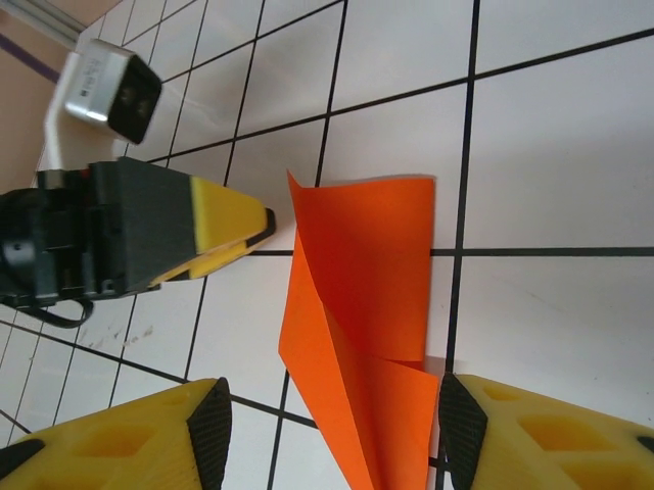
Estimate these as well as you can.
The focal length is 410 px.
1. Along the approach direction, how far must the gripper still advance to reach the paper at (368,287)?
5 in
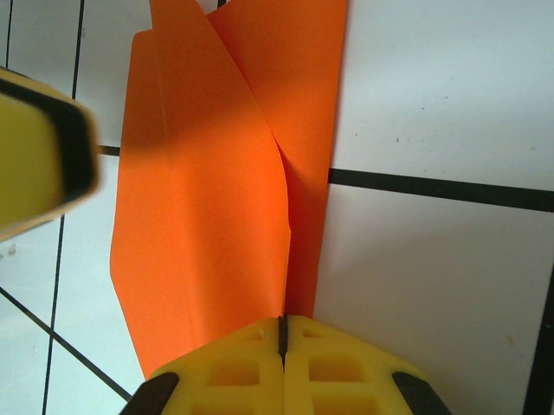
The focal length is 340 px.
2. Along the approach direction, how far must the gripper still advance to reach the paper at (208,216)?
1 in
